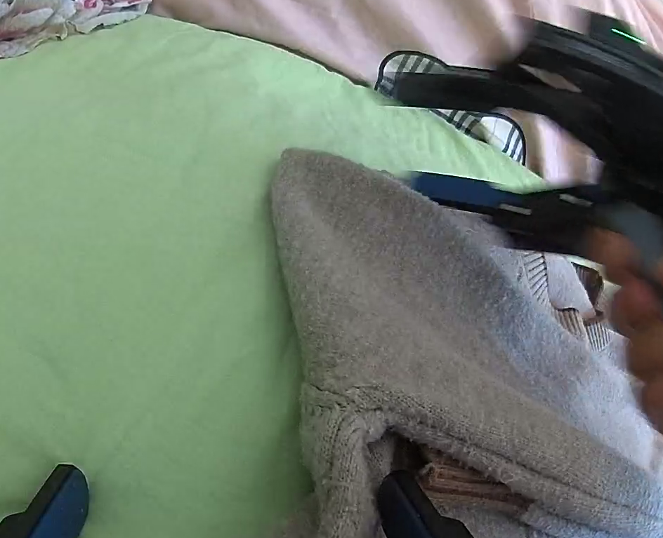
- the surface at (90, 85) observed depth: 24 centimetres
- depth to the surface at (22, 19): 26 centimetres
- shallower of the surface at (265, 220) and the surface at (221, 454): the surface at (221, 454)
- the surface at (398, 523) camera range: 9 centimetres
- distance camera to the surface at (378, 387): 12 centimetres
